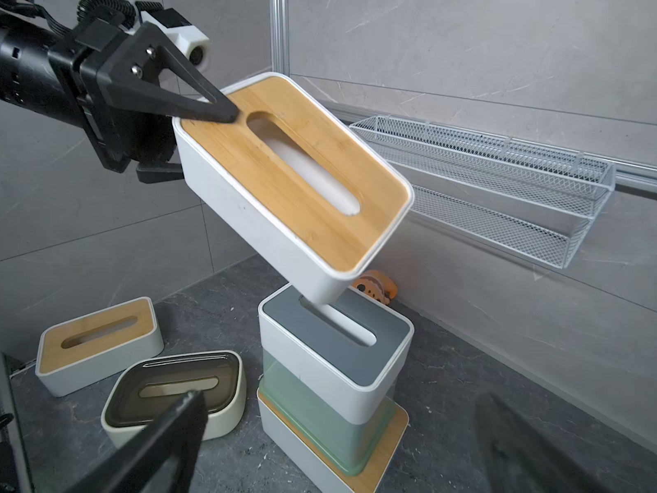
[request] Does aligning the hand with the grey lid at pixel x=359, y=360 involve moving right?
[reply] Yes
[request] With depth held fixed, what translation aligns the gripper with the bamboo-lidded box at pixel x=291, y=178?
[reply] Left: 41 mm, then up: 39 mm
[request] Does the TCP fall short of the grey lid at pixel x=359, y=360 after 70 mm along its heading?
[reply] Yes
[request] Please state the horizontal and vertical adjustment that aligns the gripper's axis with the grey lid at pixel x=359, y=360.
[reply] Right: 16 mm, then down: 154 mm
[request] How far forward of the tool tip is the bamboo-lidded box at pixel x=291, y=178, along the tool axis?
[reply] Approximately 141 mm
